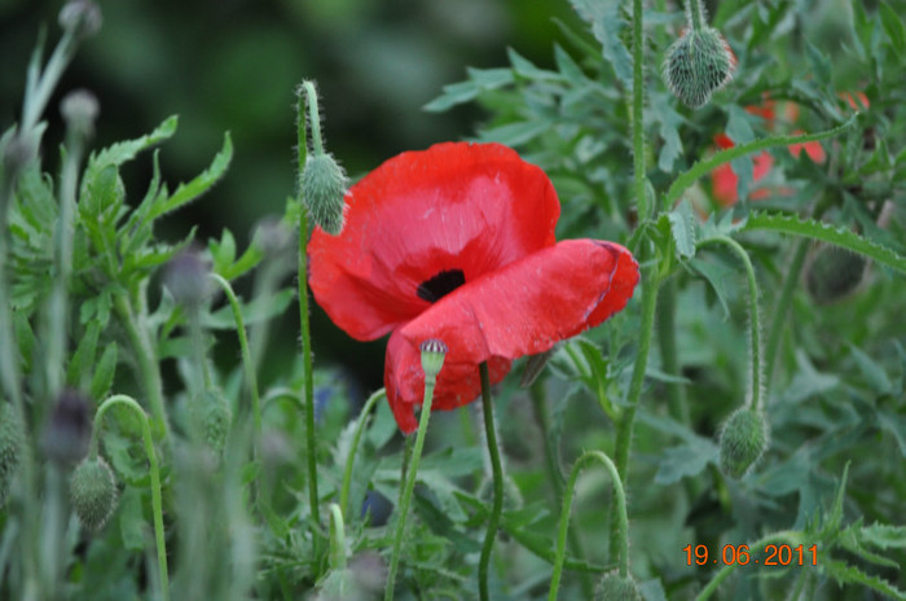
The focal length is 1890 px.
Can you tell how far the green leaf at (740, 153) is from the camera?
48.2 centimeters.
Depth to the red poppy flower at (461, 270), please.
47.8 centimeters.
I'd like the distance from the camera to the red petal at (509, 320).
44.2 centimeters.
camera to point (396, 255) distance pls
47.7 centimeters.
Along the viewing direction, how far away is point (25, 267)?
50.4 centimeters.
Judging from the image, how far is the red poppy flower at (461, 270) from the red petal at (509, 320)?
4.0 centimeters.
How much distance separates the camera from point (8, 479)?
43.0 centimeters.
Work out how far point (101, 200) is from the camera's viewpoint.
49.8 centimeters.
